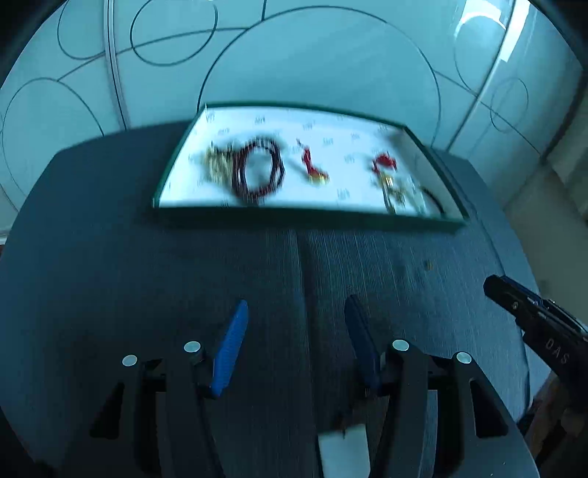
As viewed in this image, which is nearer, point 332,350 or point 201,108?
point 332,350

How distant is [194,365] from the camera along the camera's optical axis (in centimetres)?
6.6

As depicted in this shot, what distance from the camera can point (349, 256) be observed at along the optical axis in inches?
7.63

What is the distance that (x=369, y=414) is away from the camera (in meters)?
0.121

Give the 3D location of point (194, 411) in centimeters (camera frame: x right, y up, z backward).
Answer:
(-2.8, -4.6, -4.5)

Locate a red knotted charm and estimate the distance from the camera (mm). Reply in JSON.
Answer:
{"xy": [310, 167], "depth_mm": 242}

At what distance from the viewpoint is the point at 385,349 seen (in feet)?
0.244

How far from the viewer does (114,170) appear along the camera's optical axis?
215 mm

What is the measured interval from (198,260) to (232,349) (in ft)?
0.336

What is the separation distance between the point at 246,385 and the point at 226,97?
1.308ft

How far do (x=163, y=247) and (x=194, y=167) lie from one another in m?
0.108

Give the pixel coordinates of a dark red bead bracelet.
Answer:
(257, 170)

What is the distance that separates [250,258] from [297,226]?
5.0 centimetres

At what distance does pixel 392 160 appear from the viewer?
27.6 cm

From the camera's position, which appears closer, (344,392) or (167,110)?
(344,392)

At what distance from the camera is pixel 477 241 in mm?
240

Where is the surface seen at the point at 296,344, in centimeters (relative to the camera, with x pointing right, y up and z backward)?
(0.0, -6.9, -14.7)

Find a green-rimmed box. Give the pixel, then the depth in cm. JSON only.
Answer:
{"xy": [309, 212], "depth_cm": 18.1}

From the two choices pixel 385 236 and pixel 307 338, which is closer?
pixel 307 338

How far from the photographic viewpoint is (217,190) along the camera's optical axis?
0.212m
